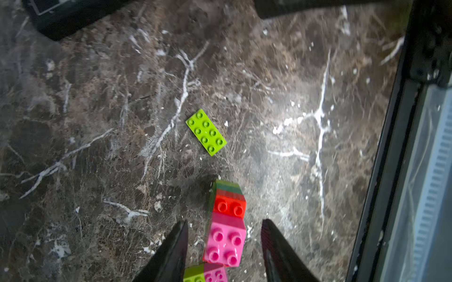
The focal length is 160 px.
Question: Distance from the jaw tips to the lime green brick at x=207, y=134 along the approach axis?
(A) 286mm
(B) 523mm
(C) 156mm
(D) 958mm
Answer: (C) 156mm

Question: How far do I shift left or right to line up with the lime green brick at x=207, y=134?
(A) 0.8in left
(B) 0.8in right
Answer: (A) 0.8in left

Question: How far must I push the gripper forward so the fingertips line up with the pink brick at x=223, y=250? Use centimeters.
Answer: 1.8cm

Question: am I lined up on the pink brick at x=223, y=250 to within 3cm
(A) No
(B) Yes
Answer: (A) No

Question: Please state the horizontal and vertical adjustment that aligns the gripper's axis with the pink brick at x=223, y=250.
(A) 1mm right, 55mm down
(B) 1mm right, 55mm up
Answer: (A) 1mm right, 55mm down

